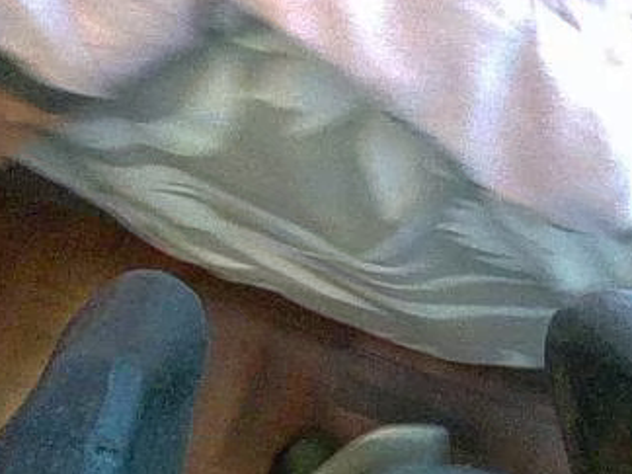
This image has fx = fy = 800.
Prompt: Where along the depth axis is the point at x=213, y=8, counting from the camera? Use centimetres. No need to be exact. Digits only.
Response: 19

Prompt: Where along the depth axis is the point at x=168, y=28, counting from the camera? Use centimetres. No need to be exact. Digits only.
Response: 20

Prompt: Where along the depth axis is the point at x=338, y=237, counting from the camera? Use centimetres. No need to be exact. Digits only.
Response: 29

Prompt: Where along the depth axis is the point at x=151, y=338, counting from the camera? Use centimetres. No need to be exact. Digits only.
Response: 8

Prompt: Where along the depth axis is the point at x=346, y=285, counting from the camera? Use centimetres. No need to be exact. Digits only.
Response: 33

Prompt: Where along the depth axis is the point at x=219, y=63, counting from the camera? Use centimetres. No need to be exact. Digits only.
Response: 22

